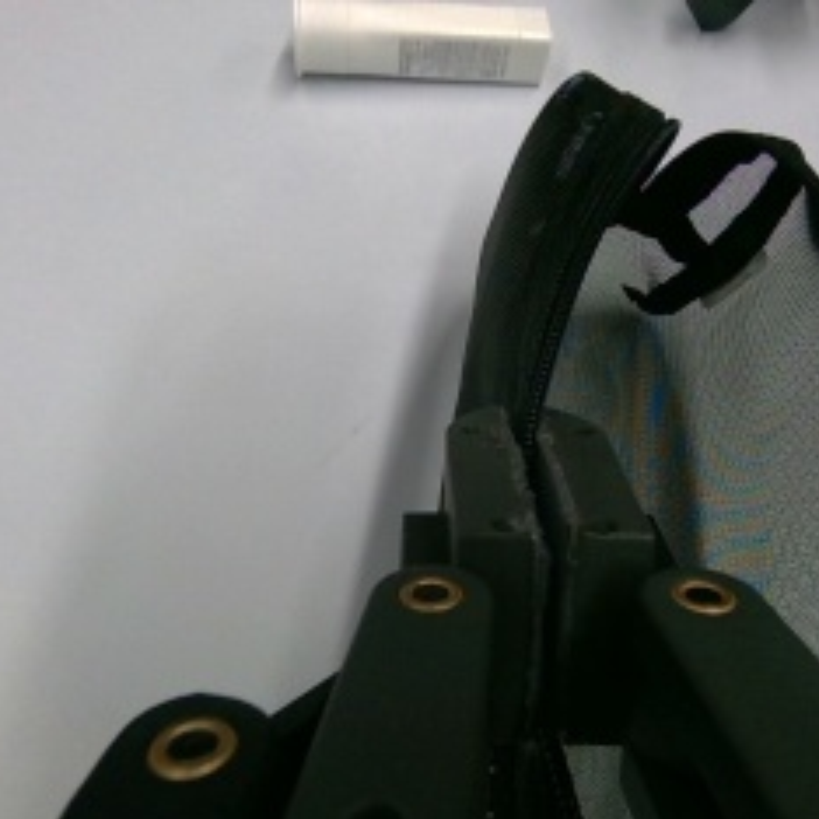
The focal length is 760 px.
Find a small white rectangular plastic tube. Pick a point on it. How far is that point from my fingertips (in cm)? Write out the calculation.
Where the fingertips would meet: pixel (516, 470), depth ≈ 11.4 cm
Small white rectangular plastic tube: pixel (460, 43), depth ≈ 26.1 cm
Forward = object depth - fingertip depth = 26.1 - 11.4 = 14.7 cm
Right of the fingertips ≈ -0.7 cm
Down from the fingertips ≈ -13.7 cm
Total distance = sqrt(forward^2 + right^2 + down^2) = sqrt(14.7^2 + (-0.7)^2 + (-13.7)^2) = 20.1 cm
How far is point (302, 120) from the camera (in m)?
0.262
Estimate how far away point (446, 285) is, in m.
0.231
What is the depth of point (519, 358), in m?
0.124
